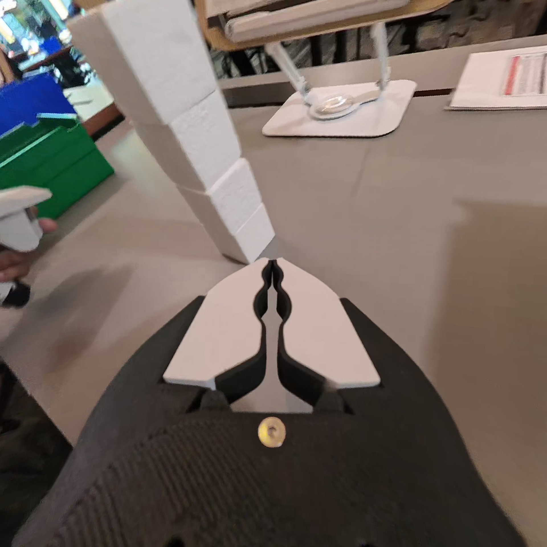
The difference in camera distance, the spot at pixel <21, 244> minus the spot at pixel <259, 472>, is 8.4 in.
The spot at pixel <397, 142> is at a depth of 12.2 in.
Comparing how far the spot at pixel <113, 224> and the spot at pixel <286, 95> are from the camera, the nearer is the spot at pixel <113, 224>.
